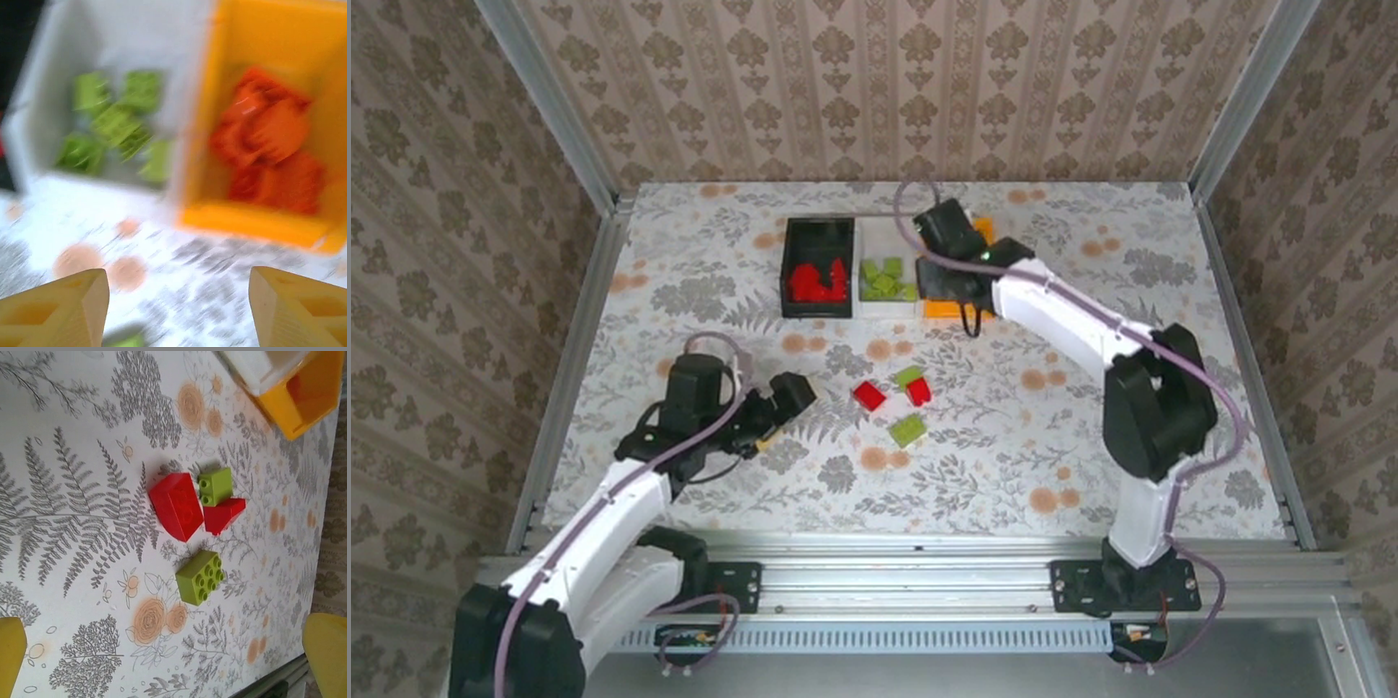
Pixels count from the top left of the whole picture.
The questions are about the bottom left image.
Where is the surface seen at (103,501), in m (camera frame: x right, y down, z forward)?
(-0.048, -0.016, 0.191)

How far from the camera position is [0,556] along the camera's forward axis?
5.57 inches

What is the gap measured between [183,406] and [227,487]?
0.299 feet

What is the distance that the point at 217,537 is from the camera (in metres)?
0.318

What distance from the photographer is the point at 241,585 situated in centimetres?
37.6

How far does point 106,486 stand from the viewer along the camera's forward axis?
0.192m

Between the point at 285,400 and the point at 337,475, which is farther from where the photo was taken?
the point at 337,475

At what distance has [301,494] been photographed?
55.5 cm

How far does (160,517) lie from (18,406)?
126 mm

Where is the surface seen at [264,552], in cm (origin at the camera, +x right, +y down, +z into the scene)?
(13.6, 4.2, 43.1)

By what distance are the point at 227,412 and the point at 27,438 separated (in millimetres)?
226

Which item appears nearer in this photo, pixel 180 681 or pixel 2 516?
pixel 2 516

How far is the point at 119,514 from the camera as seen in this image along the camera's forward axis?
0.666 feet

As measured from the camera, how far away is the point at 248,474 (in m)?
0.365

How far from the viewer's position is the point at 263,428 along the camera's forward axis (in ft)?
1.284

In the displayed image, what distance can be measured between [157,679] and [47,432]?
225 mm

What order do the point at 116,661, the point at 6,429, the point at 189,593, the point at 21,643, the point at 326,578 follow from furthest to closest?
the point at 326,578
the point at 189,593
the point at 116,661
the point at 6,429
the point at 21,643

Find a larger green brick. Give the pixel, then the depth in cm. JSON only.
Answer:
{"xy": [201, 576], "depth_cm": 25.6}
